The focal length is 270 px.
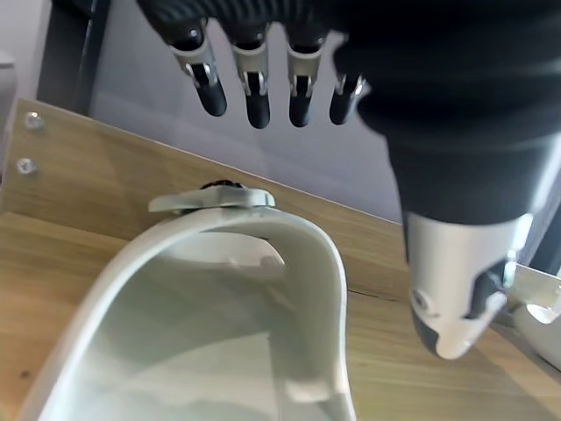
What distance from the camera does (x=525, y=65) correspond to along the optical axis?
0.04m

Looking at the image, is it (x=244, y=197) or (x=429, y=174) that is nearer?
(x=429, y=174)

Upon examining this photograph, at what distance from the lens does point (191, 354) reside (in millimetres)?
136

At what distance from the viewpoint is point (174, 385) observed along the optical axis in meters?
0.12

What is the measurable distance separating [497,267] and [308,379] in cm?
11.1

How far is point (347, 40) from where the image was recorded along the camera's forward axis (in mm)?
63

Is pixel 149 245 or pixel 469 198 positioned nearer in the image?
pixel 469 198

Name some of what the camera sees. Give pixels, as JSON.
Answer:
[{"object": "strap", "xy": [262, 236]}]

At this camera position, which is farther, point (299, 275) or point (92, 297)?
point (299, 275)

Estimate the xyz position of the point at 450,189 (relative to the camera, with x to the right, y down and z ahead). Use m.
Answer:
(0.038, -0.008, 0.063)

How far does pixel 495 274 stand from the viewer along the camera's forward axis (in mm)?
76

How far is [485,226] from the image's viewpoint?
2.59 inches

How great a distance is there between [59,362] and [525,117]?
14.1cm

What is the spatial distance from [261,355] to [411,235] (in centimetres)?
10.9

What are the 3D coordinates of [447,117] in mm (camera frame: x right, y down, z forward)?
(32, -21, 54)

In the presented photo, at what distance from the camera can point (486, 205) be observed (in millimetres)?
62

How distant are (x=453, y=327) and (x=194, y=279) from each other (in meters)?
0.15

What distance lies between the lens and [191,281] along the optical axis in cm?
17.8
